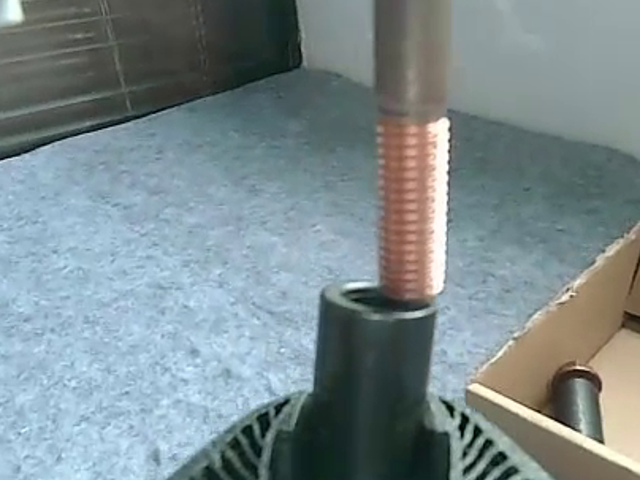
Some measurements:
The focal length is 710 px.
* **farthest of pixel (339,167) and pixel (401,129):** Pixel (339,167).
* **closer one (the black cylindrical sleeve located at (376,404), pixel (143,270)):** The black cylindrical sleeve located at (376,404).
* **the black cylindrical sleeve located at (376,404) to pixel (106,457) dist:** 9.3 inches.
